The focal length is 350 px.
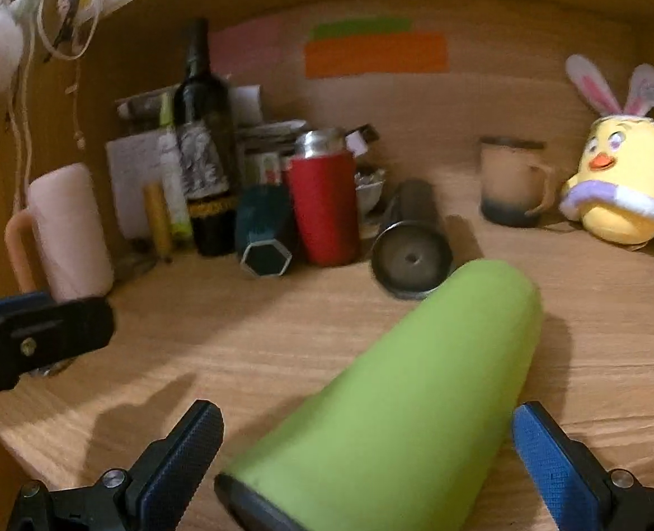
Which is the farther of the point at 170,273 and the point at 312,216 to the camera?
the point at 170,273

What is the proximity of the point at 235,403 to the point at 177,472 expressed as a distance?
0.10 meters

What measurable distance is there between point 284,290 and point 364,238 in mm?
134

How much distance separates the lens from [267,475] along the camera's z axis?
0.07 m

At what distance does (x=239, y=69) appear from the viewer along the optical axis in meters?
0.49

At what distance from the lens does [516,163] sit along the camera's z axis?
0.36m

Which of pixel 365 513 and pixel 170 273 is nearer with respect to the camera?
pixel 365 513

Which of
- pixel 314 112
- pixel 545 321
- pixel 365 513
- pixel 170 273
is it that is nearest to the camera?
pixel 365 513

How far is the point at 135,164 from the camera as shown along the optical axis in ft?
1.37

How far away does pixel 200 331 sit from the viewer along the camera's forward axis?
9.92 inches

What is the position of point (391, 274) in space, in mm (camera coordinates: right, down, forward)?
(49, 6, 263)

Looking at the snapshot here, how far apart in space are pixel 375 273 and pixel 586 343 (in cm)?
16.4

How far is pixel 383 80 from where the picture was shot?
0.45 m

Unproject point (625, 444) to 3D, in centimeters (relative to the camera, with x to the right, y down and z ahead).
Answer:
(14.3, 8.2, 10.3)

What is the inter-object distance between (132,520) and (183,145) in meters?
0.37

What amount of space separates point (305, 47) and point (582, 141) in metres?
0.44

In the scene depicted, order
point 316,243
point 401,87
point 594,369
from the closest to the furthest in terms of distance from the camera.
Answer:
point 594,369, point 316,243, point 401,87

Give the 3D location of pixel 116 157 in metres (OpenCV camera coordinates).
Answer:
(-0.301, -0.161, 0.412)

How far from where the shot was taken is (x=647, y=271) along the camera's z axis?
26.1 cm

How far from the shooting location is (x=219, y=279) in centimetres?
34.3

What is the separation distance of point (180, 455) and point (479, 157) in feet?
1.66

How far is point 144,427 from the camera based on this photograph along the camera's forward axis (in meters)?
0.16
